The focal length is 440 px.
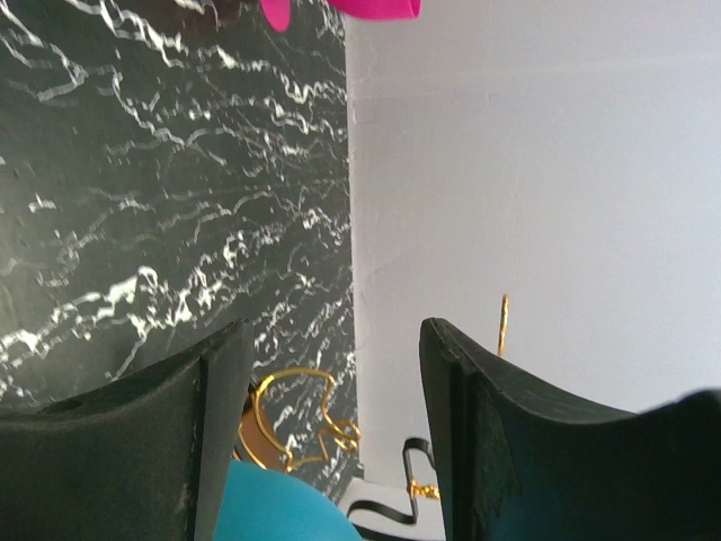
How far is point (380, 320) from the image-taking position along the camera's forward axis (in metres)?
0.866

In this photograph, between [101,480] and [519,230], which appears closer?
[101,480]

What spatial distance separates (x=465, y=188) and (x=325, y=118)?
0.881ft

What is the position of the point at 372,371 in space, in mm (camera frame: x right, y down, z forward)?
(22, 195, 898)

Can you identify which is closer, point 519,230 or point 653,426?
point 653,426

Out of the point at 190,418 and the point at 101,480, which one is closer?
the point at 101,480

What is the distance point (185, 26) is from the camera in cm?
37.4

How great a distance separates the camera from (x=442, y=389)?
0.413 feet

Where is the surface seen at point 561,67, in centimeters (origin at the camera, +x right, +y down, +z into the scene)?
(31.3, -32.4, 68.5)

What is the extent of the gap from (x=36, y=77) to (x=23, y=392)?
187 millimetres

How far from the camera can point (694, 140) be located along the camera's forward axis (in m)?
0.662

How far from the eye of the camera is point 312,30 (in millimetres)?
614

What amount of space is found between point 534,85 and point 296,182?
41.9cm

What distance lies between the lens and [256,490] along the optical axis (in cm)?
24.0

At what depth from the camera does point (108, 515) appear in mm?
66

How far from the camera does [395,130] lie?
0.772 metres

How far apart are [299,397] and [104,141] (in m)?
0.432
